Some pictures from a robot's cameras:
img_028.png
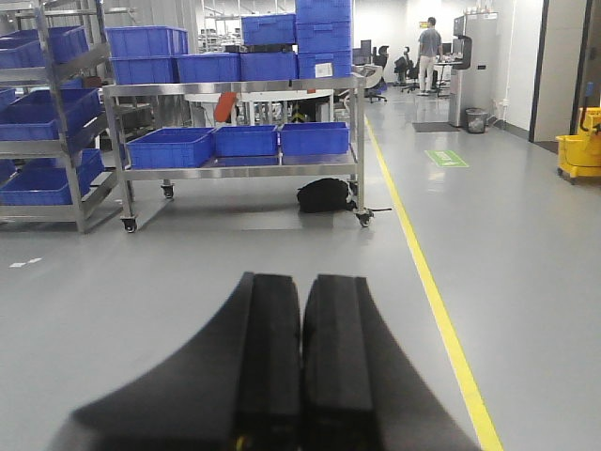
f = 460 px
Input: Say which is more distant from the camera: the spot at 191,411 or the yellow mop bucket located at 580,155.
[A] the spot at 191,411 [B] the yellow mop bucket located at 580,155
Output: B
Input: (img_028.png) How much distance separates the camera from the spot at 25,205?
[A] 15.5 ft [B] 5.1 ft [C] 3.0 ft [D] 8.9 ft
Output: D
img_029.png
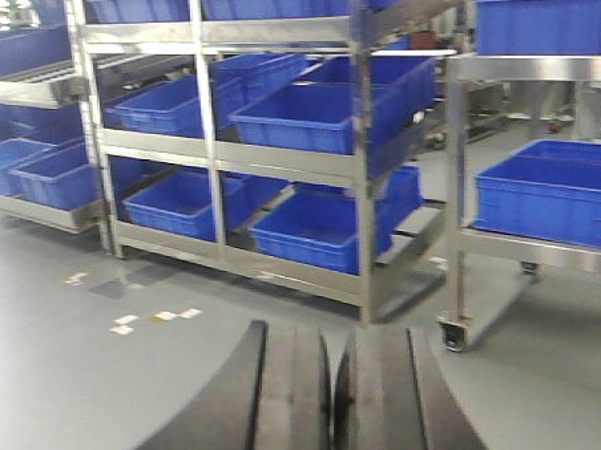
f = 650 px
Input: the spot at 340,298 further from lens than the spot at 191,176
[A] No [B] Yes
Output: A
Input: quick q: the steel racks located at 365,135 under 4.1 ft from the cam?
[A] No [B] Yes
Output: A
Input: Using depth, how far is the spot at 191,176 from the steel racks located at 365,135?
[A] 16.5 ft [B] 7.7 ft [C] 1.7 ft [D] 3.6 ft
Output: D
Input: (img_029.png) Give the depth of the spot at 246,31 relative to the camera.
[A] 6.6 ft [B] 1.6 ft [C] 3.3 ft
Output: A
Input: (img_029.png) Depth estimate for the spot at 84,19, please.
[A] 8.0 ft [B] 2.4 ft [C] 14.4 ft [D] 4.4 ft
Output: A
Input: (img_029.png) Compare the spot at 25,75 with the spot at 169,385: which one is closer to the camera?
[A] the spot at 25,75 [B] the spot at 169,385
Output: B
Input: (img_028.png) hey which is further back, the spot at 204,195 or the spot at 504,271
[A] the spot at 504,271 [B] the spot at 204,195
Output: B
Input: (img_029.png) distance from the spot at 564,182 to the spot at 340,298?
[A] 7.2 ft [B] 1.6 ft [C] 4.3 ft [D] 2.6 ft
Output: D
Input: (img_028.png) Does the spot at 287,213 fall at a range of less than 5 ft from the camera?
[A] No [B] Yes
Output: A
